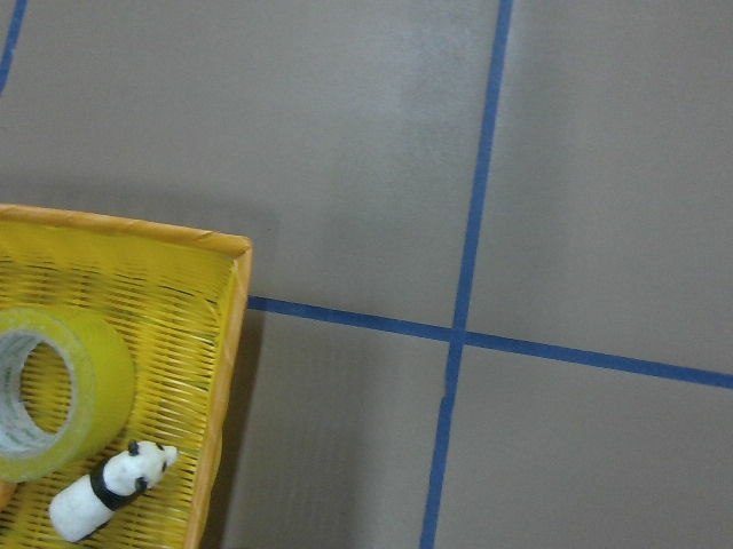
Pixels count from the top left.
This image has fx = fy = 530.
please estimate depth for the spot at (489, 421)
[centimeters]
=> 38.4 centimeters
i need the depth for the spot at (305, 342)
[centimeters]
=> 39.8 centimeters
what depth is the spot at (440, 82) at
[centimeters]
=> 41.7 centimeters
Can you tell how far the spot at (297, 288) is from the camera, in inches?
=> 15.9 inches
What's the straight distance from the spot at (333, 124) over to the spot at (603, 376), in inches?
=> 10.9 inches
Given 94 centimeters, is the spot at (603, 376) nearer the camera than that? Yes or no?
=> yes
